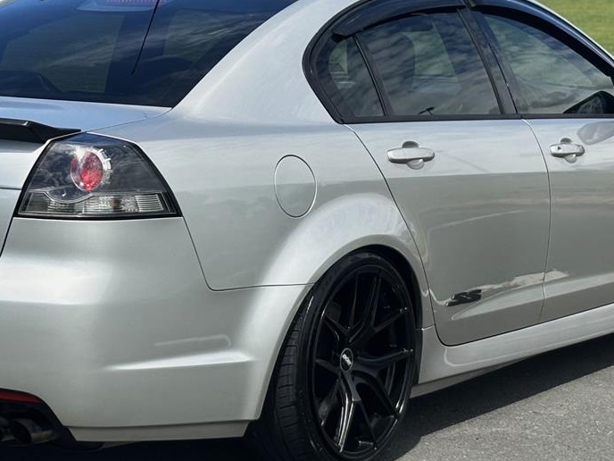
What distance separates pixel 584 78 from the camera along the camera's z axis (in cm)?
596

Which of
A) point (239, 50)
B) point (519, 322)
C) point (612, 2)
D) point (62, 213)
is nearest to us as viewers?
point (62, 213)

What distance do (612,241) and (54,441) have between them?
8.54ft

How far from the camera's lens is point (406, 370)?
484cm

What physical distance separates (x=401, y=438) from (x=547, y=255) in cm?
87

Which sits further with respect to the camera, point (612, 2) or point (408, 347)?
point (612, 2)

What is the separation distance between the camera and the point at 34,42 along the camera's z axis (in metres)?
4.93

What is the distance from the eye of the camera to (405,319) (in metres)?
4.79

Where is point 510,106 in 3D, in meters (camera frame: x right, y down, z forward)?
(0.73, -0.45, 5.41)

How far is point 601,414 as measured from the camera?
5.49 metres

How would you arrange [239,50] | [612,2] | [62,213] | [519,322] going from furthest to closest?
[612,2]
[519,322]
[239,50]
[62,213]

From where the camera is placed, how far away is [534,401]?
5655 millimetres

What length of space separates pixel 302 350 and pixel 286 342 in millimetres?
52

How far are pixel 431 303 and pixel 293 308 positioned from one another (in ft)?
2.52

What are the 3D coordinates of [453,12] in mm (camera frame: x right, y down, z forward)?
(532, -789, 5422)

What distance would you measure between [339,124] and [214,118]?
19.5 inches

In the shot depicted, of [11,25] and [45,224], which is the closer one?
[45,224]

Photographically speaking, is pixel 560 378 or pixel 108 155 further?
pixel 560 378

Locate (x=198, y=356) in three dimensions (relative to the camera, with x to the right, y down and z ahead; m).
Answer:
(-0.30, 0.35, 4.11)

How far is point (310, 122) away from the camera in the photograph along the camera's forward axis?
4543mm

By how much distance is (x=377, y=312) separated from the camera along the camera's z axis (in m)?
4.72

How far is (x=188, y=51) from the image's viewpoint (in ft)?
15.1

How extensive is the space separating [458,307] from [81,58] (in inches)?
59.4
